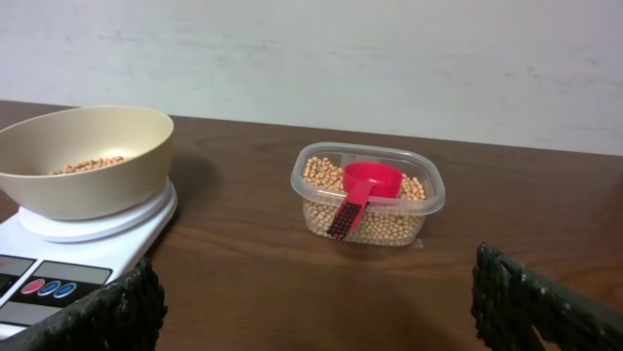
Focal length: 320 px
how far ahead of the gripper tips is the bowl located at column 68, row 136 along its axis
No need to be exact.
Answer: It's 27 centimeters.
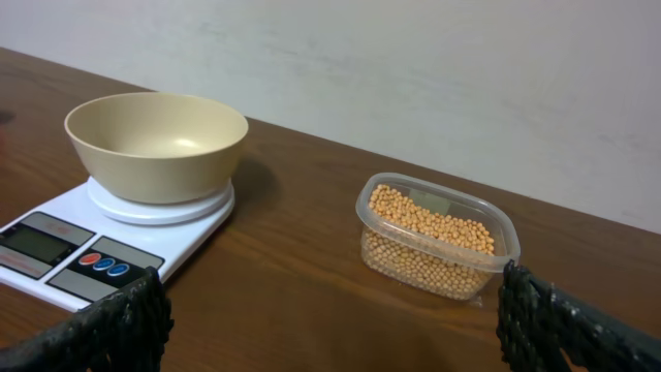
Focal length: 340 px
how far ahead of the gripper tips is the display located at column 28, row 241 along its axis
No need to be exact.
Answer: It's 16 centimeters.
